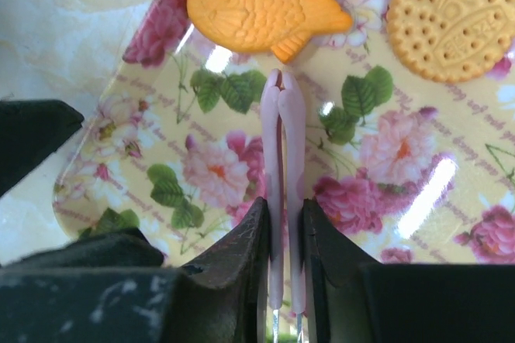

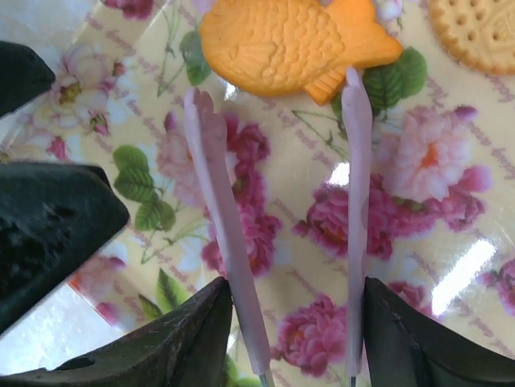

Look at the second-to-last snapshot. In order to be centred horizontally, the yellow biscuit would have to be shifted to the left.
